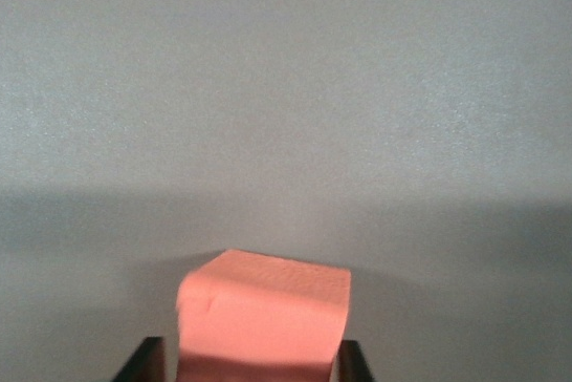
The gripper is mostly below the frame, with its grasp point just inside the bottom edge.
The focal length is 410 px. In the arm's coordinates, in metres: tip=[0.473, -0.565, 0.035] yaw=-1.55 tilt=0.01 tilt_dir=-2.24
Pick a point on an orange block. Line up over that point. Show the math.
Orange block: pixel (259, 363)
Where the gripper would land: (251, 369)
Offset right in the picture: about 0.004 m
Offset up in the picture: about 0.013 m
Picture right, in the arm's axes = (cos(yaw), sin(yaw)) = (cos(-1.55), sin(-1.55)) = (0.021, -1.000)
Picture up, in the arm's axes = (-sin(yaw), cos(yaw)) = (1.000, 0.021)
Move = offset right * picture right + offset up * picture up = 0.004 * (0.021, -1.000) + 0.013 * (1.000, 0.021) = (0.013, -0.004) m
Goal = tip + move = (0.473, -0.565) + (0.013, -0.004) = (0.486, -0.569) m
Length of the move = sqrt(0.013^2 + (-0.004)^2) = 0.014 m
Lined up already (within 0.02 m)? 0.014 < 0.02, so yes
